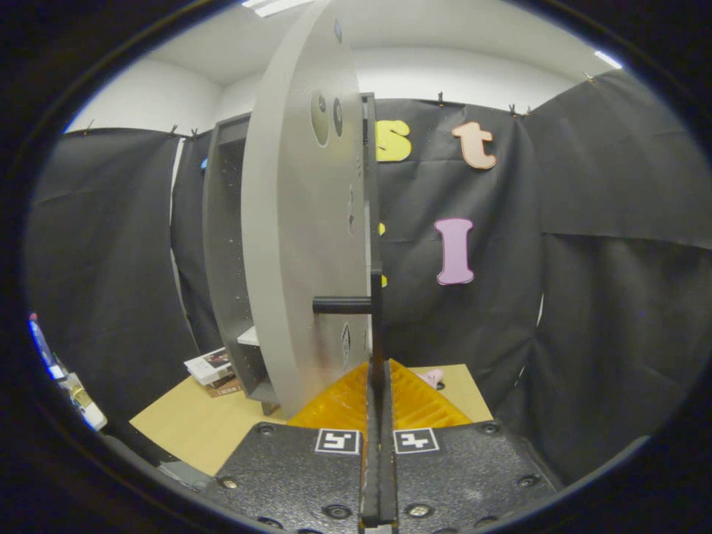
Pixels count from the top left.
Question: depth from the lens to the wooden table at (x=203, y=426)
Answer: Depth: 474 millimeters.

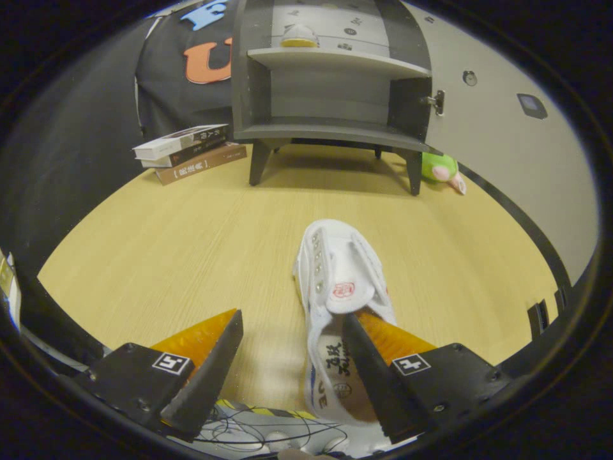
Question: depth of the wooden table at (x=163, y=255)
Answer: Depth: 230 millimeters.

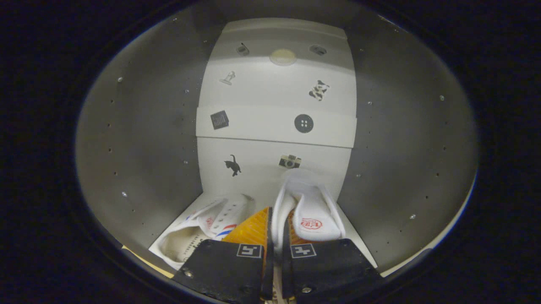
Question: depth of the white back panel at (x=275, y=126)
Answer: Depth: 264 millimeters.

